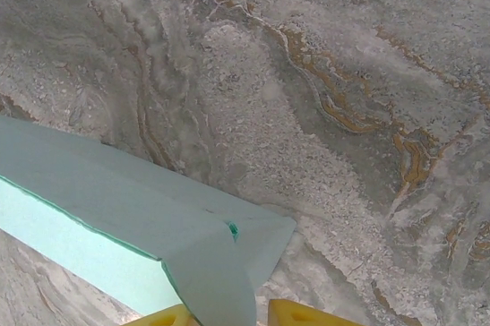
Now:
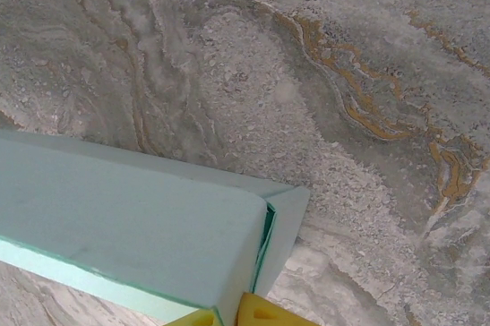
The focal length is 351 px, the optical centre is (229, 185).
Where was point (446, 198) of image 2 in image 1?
[408, 183]
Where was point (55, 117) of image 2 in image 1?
[68, 111]
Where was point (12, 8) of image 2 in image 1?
[41, 19]
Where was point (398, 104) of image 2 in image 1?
[367, 101]
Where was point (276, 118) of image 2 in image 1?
[262, 113]
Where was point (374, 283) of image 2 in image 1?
[345, 261]
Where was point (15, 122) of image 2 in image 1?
[31, 115]
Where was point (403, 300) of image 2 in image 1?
[370, 276]
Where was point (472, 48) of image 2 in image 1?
[428, 56]
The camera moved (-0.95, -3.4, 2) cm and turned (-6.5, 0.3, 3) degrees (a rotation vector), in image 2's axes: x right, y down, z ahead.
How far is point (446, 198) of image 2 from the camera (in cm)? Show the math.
In image 1: (408, 183)
Lens distortion: small
With the camera's turn undone = (408, 183) rotated by (6.5, -0.3, -3) degrees = (406, 134)
Shift in y = 134 - 198 = -64 px
Pixels from centre = 134 - 185 = -51 px
Depth = (focal length * move down - pixels from centre * move ahead) / shift = (351 * (-3.4) - (-51) * 2) / (-64) = (-1193.4 - (-102)) / (-64) = -1091.4 / (-64) = 17.1 cm
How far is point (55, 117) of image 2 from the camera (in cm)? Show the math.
In image 1: (68, 111)
Lens distortion: small
With the camera's turn undone = (68, 111) rotated by (6.5, -0.3, -3) degrees = (56, 77)
Shift in y = 77 - 117 = -40 px
Pixels from centre = 77 - 185 = -108 px
Depth = (focal length * move down - pixels from centre * move ahead) / shift = (351 * (-3.4) - (-108) * 2) / (-40) = (-1193.4 - (-216)) / (-40) = -977.4 / (-40) = 24.4 cm
